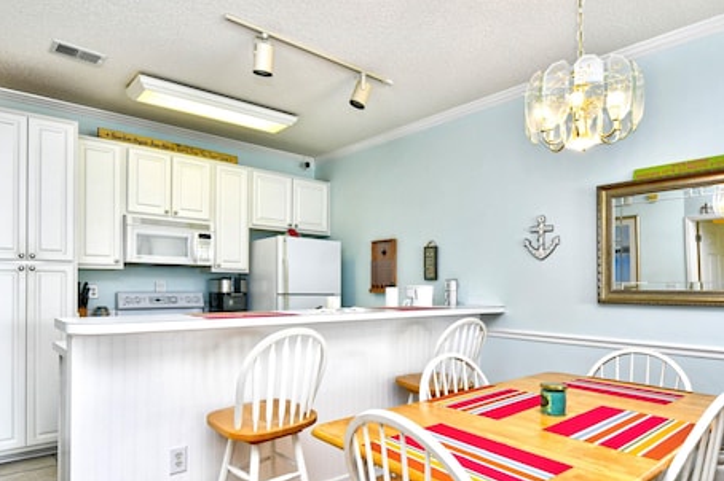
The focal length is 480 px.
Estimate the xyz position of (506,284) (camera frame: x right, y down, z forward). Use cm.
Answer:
(106, 33, 349)

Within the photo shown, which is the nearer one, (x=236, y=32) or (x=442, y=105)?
(x=236, y=32)

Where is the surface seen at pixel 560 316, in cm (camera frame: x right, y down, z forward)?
(132, 51, 315)

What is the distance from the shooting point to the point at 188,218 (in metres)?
4.11

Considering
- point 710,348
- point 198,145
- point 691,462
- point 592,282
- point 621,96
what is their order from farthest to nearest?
point 198,145, point 592,282, point 710,348, point 621,96, point 691,462

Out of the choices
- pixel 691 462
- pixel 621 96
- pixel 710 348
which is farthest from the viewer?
pixel 710 348

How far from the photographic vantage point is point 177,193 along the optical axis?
13.3ft

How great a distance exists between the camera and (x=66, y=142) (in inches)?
133

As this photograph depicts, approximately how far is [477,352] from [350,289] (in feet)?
7.34

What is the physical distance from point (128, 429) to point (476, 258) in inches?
104

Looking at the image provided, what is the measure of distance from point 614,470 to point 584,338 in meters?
2.02

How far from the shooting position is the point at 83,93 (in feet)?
11.7

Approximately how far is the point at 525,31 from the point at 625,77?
114 cm

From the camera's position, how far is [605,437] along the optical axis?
1395 mm

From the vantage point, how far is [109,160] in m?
3.73

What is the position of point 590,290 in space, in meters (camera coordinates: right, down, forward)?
(1.45, 0.33, 3.02)

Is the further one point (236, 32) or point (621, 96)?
point (236, 32)

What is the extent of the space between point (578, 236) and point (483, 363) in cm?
116

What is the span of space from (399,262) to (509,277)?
1.14m

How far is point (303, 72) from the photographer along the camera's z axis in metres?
3.23

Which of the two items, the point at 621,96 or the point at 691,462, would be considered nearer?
the point at 691,462

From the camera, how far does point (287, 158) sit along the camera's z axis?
524 cm

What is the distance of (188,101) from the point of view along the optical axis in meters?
3.41
